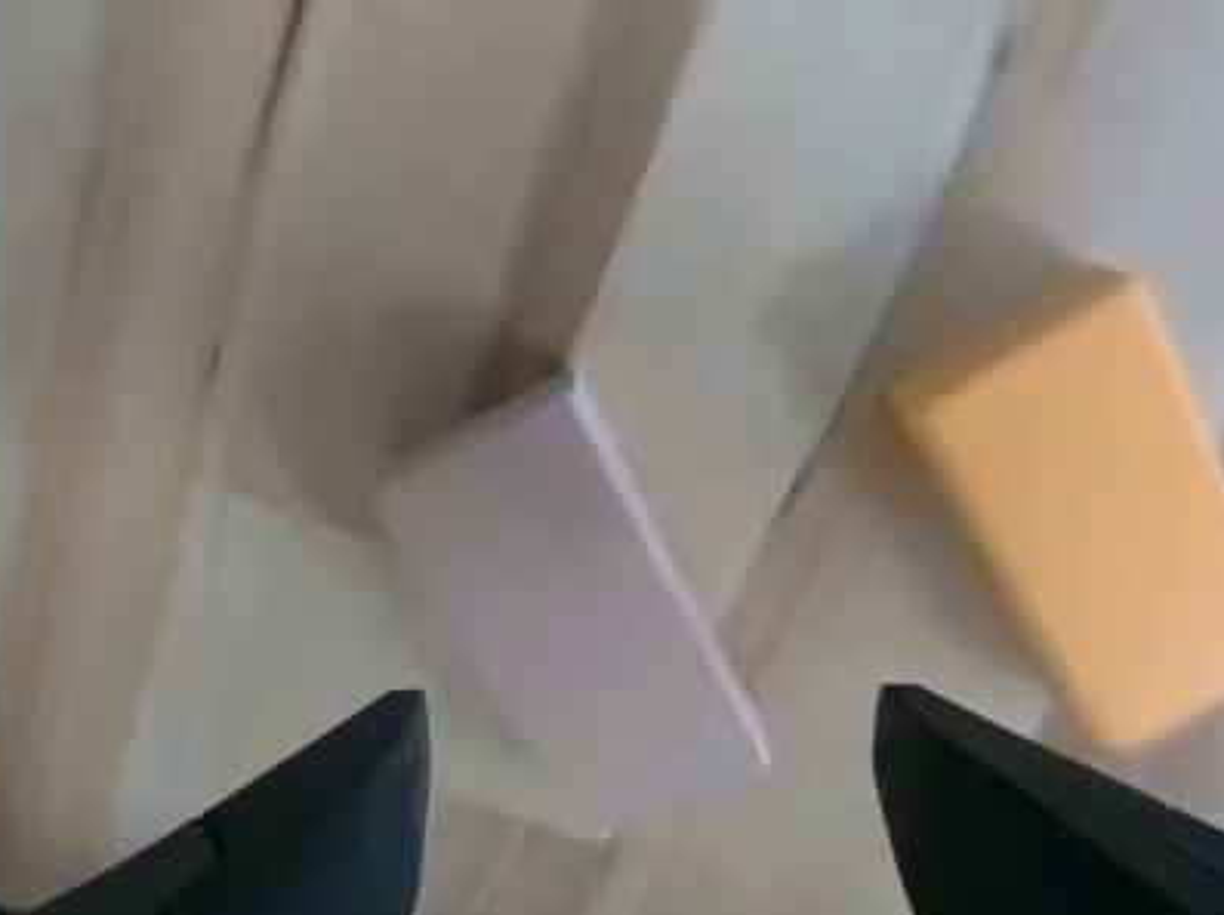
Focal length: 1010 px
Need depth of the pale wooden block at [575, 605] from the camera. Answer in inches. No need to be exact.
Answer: Approx. 6 inches.
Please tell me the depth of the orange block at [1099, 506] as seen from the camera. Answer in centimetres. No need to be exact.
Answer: Approx. 13 centimetres.
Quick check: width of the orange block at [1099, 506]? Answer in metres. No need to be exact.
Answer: Approx. 0.03 metres.
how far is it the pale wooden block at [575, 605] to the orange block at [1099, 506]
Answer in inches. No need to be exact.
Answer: Approx. 3 inches.
